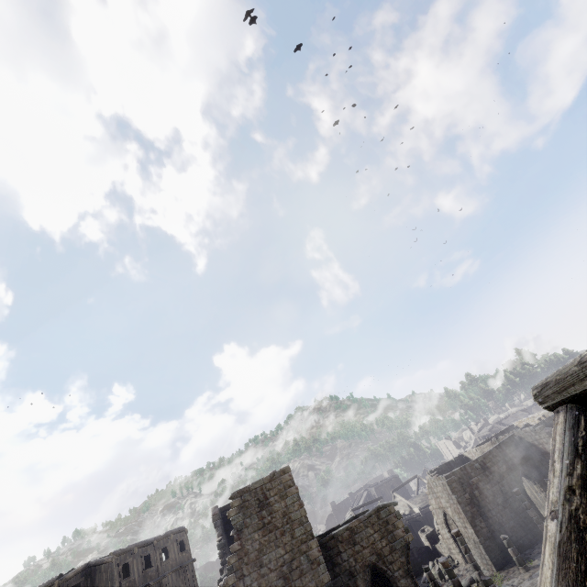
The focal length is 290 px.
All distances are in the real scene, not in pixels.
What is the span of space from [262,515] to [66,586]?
656 inches

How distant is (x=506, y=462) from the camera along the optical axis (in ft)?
94.5

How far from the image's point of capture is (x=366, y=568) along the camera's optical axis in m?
18.0

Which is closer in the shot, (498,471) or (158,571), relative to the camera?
(158,571)

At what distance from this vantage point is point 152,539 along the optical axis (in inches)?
1053

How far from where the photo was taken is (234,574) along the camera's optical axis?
54.7 ft

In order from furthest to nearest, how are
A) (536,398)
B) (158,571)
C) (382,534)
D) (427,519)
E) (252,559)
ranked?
(427,519) → (158,571) → (382,534) → (252,559) → (536,398)

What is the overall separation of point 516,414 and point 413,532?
48494 millimetres

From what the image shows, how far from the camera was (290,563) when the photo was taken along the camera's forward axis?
17.1 m

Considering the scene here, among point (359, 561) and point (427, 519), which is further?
point (427, 519)

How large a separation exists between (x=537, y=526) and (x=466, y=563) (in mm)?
7135

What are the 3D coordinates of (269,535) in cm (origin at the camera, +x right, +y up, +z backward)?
(-148, -1471, -1786)

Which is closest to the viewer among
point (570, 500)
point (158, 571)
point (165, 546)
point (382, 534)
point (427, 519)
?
point (570, 500)

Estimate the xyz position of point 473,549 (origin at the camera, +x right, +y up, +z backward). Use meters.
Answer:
(15.80, -22.48, -25.73)

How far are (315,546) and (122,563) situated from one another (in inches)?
676

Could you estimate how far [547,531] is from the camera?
320cm

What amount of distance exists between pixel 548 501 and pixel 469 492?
1220 inches

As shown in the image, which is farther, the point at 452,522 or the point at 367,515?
the point at 452,522

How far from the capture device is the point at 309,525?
1822 cm

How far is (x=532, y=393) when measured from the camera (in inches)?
175

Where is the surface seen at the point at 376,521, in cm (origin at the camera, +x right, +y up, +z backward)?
(551, -1513, -1948)

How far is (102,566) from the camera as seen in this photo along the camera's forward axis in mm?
22938

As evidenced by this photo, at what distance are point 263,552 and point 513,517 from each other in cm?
2328
